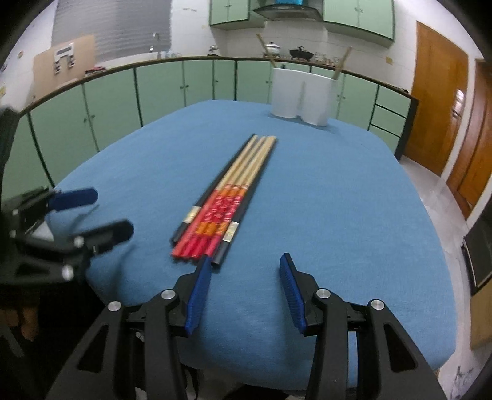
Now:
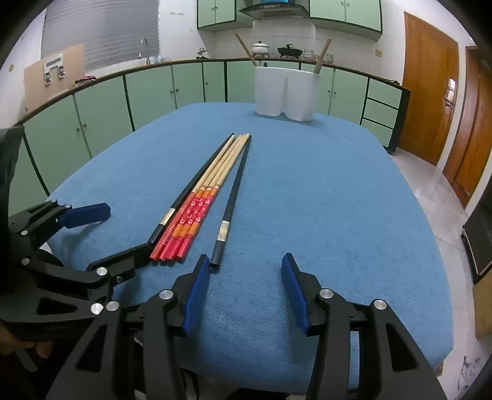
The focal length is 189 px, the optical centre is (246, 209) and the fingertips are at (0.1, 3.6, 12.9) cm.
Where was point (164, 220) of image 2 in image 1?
[187, 218]
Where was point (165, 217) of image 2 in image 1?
[188, 215]
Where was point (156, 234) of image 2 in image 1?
[179, 232]
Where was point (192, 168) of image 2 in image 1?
[213, 166]
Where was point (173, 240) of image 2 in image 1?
[196, 239]
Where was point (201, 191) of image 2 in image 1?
[225, 189]
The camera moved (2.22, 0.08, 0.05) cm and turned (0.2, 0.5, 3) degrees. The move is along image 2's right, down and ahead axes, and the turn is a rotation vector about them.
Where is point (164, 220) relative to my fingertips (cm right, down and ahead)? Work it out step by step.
Same point in image 1: (187, 218)
Lens distortion: too large to triangulate
Depth by eye ≈ 15.7 cm
Right of the camera ≈ -7.3 cm
Down from the camera ≈ 0.9 cm
Offset = (right, down, depth) − fingertips = (-7.3, 0.9, 15.7) − (0.1, 3.6, 12.9) = (-7.4, -2.7, 2.8) cm
Is that point where the fingertips would close? no
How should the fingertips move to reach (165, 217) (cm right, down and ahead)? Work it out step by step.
Same point in image 1: (188, 215)
Lens distortion: too large to triangulate
Depth by eye ≈ 15.9 cm
Right of the camera ≈ -7.3 cm
Down from the camera ≈ 0.7 cm
Offset = (right, down, depth) − fingertips = (-7.3, 0.7, 15.9) − (0.1, 3.6, 12.9) = (-7.4, -2.9, 3.0) cm
Is that point where the fingertips would close? no
